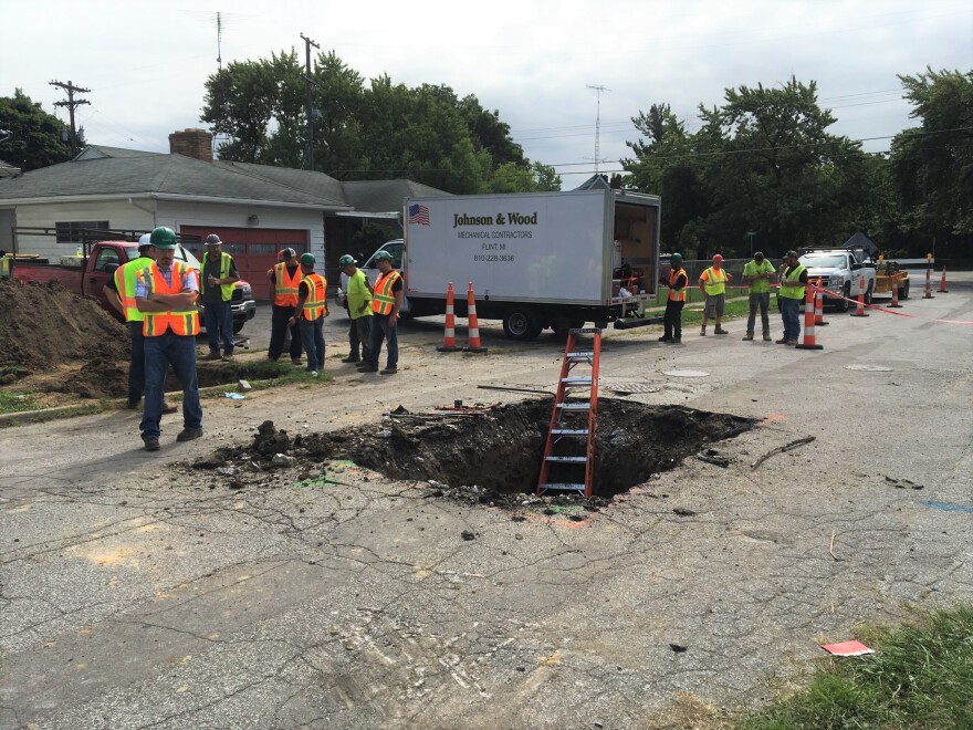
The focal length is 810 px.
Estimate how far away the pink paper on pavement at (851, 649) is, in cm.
371.1
